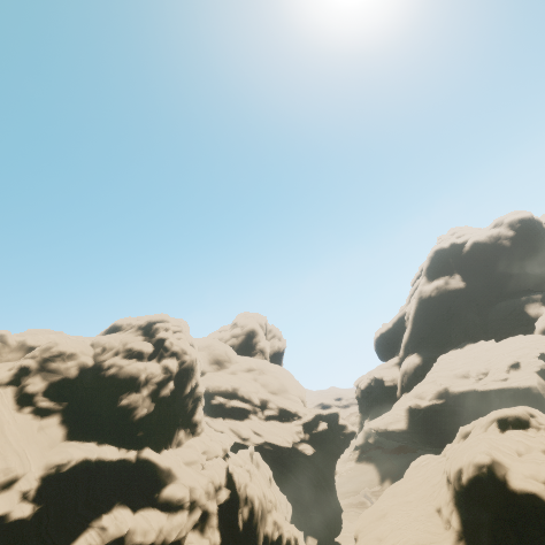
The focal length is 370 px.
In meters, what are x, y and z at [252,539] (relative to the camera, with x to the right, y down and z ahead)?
(-1.84, 26.19, 37.14)

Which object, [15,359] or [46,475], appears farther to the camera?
[15,359]

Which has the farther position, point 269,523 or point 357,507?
point 357,507

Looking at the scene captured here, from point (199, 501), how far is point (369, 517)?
17.6 meters

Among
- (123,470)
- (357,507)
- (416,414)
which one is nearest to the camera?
(123,470)

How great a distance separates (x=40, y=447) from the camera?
120 feet

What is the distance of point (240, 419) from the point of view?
6405 cm

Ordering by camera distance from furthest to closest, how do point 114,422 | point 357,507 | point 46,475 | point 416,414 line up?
1. point 357,507
2. point 416,414
3. point 114,422
4. point 46,475

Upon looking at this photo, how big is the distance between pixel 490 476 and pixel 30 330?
68010mm

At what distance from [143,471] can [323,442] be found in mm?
33430

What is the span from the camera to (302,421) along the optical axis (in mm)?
63434

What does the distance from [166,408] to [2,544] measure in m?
16.6

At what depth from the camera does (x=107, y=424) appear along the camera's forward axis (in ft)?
129

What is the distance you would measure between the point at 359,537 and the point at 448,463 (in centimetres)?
1327

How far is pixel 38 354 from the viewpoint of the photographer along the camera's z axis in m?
44.2

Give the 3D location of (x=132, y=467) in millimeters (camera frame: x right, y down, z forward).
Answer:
(-13508, 18992, 37370)

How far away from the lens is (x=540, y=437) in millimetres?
30042

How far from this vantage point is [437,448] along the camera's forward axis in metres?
71.5

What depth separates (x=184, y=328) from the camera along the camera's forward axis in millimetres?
53386

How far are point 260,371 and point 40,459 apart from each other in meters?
44.6

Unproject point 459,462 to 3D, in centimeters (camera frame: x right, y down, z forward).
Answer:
(1497, 1513, 2906)

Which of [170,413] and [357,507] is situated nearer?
[170,413]

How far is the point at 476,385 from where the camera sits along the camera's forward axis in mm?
62372
